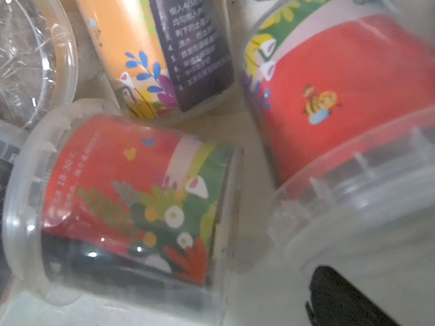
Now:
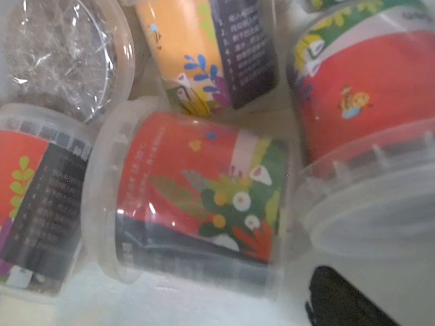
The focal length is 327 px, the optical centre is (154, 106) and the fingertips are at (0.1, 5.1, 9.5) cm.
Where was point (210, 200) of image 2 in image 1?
[140, 216]
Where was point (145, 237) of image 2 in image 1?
[72, 258]
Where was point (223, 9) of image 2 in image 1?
[163, 0]
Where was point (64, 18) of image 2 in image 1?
out of view
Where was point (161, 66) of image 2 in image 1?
[105, 65]
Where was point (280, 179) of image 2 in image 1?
[217, 191]
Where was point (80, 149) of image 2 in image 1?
[16, 158]
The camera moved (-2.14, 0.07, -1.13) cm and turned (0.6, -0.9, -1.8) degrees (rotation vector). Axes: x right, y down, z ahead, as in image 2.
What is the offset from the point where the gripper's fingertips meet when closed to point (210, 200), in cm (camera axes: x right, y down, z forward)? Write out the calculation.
Same point in image 1: (140, 216)
Lens distortion: small
Corrected for the turn = (140, 216) rotated by (-0.6, 0.9, 1.8) degrees = (142, 219)
Shift in x = 142 − 210 = -68 px
Pixels from centre = 142 − 154 = -12 px
Depth = (focal length × move right − pixels from centre × move ahead) ÷ shift = (327 × (-2.14) − (-12) × (-1.13)) ÷ (-68) = (-699.78 − 13.56) ÷ (-68) = -713.34 ÷ (-68) = 10.5 cm
Right of the camera ≈ 1.8 cm
Down from the camera ≈ 2.8 cm
Offset = (right, down, depth) − fingertips = (1.8, 2.8, 10.5) − (0.1, 5.1, 9.5) = (1.7, -2.3, 1.0) cm
Between the fingers? no
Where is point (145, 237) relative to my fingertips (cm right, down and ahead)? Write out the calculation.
Same point in image 1: (72, 258)
Lens distortion: small
Corrected for the turn = (72, 258) rotated by (-0.6, 0.9, 1.8) degrees = (72, 259)
Shift in x = 72 − 145 = -73 px
Pixels from centre = 72 − 154 = -82 px
Depth = (focal length × move right − pixels from centre × move ahead) ÷ shift = (327 × (-2.14) − (-82) × (-1.13)) ÷ (-73) = (-699.78 − 92.66) ÷ (-73) = -792.44 ÷ (-73) = 10.9 cm
Right of the camera ≈ -0.3 cm
Down from the camera ≈ 4.1 cm
Offset = (right, down, depth) − fingertips = (-0.3, 4.1, 10.9) − (0.1, 5.1, 9.5) = (-0.4, -1.0, 1.4) cm
Between the fingers? no
